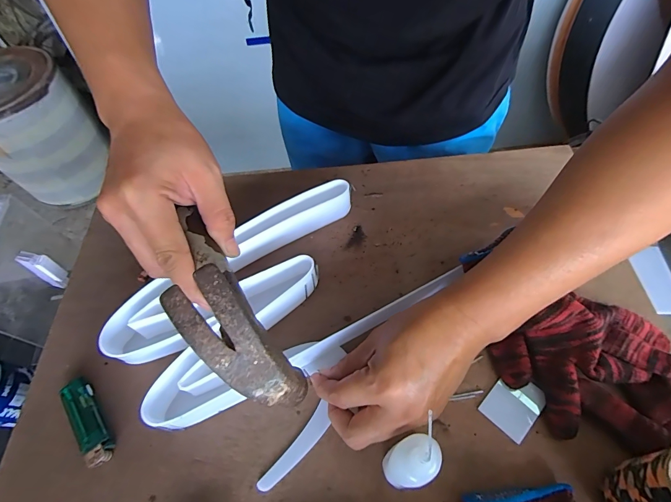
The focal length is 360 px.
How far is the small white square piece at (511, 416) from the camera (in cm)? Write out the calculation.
Endpoints: (533, 383), (498, 428)
Real size ≈ 4.8 cm
Size in the image = sqrt((533 - 498)^2 + (428 - 383)^2) = 57 px
Distance from the camera = focal length * real size / size in the image = 360 * 4.8 / 57 = 30.3 cm
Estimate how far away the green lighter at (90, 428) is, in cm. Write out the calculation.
Endpoints: (71, 380), (104, 462)
Real size ≈ 7.9 cm
Size in the image = sqrt((104 - 71)^2 + (462 - 380)^2) = 88 px
Distance from the camera = focal length * real size / size in the image = 360 * 7.9 / 88 = 32.3 cm
